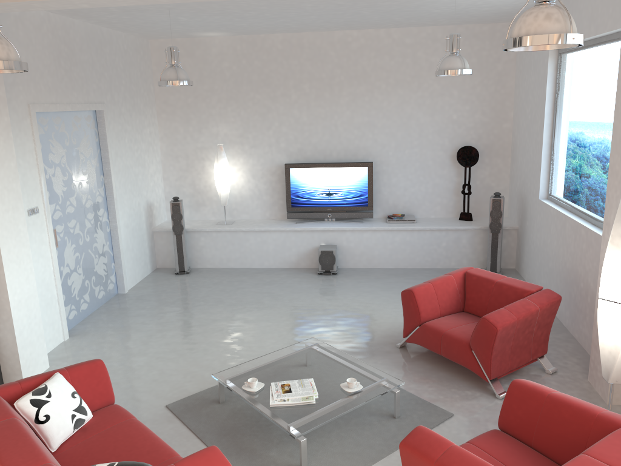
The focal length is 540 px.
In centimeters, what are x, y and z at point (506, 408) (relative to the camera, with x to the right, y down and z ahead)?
(126, 113, 346)

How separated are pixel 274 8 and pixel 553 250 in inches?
166

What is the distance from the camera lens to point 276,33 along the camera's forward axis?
8020 mm

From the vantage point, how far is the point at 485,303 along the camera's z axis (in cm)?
526

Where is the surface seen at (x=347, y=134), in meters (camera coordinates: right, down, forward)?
(0.57, -1.53, 8.34)

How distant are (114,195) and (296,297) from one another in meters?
2.75

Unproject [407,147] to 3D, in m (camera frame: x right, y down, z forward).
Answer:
(1.50, -1.31, 8.29)

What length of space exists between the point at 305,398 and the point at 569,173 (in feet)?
13.4

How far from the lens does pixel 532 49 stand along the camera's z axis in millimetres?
2880

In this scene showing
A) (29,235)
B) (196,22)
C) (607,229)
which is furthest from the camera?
(196,22)

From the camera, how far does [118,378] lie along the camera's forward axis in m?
5.09

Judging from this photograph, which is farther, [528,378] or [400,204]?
[400,204]

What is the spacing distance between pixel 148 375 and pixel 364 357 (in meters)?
2.09

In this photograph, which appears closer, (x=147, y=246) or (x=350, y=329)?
(x=350, y=329)

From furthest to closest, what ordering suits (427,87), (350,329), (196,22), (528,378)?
1. (427,87)
2. (196,22)
3. (350,329)
4. (528,378)

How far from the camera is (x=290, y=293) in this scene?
719 cm

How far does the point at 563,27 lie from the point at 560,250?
4010mm

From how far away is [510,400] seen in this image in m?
3.45

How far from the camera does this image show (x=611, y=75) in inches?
198

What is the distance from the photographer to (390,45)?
796cm

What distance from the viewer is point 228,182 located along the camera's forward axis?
8.39 meters

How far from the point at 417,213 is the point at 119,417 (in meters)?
5.88

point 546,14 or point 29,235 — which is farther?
point 29,235
